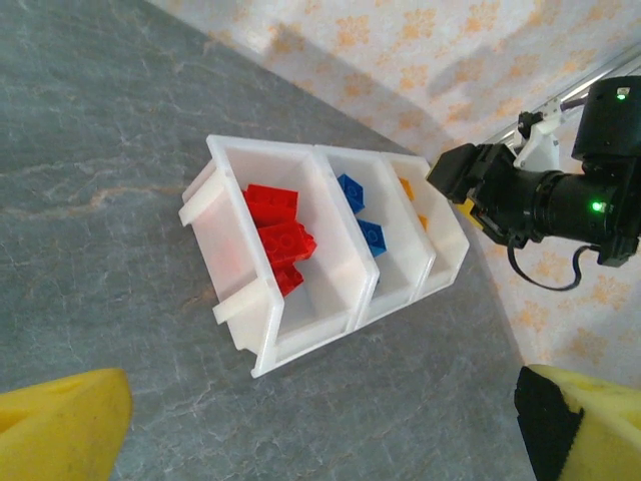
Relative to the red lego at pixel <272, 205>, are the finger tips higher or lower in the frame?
Lower

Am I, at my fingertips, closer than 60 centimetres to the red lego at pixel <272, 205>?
Yes

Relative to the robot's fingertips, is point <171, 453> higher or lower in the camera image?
Lower

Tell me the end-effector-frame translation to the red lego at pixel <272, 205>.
4.3 centimetres to the left; 5.2 centimetres down; 25.9 centimetres forward

